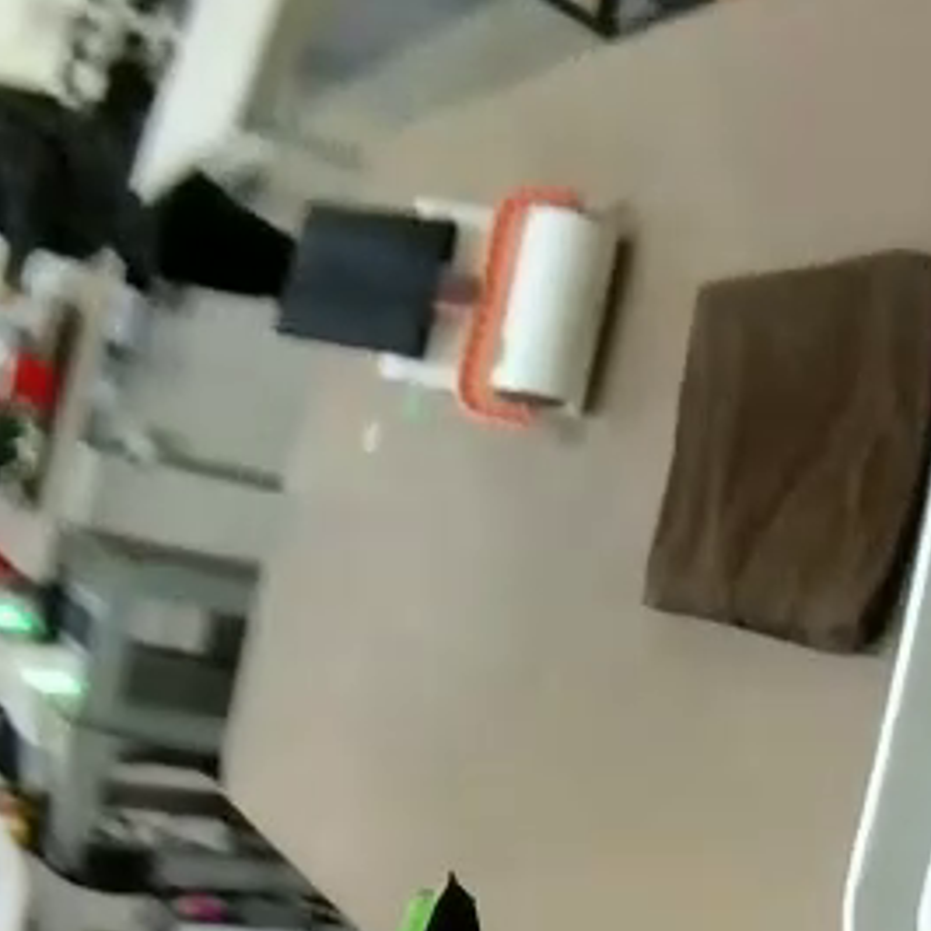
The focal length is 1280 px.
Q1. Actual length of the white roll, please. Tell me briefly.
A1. About 0.103 m, I think.

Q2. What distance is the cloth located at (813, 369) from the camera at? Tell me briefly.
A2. Looks like 0.528 m.

